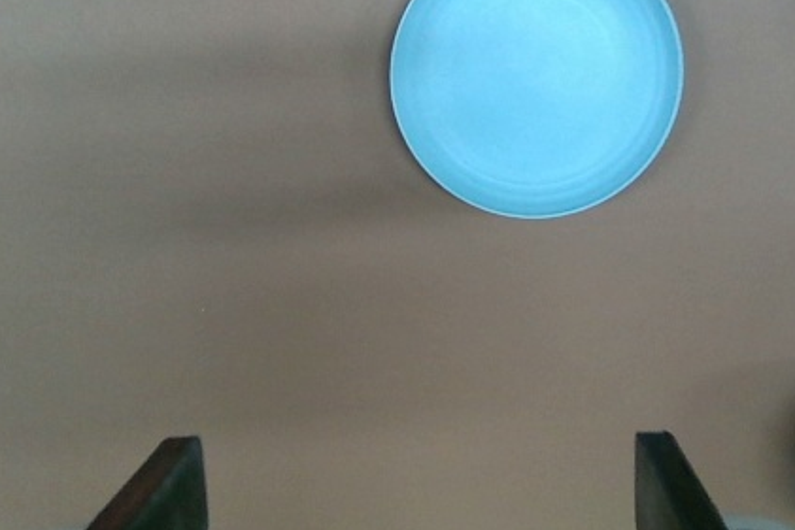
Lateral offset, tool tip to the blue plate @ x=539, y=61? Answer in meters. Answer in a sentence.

Measured left/right from the fingertips, the blue plate @ x=539, y=61 sits 0.062 meters to the right.

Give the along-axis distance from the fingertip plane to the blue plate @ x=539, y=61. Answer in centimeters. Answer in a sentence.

The gripper's remaining advance to be level with the blue plate @ x=539, y=61 is 36.4 centimeters.

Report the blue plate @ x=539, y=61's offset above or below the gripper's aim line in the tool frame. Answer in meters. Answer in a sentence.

In the tool frame, the vertical correction needed to align with the blue plate @ x=539, y=61 is 0.101 meters up.

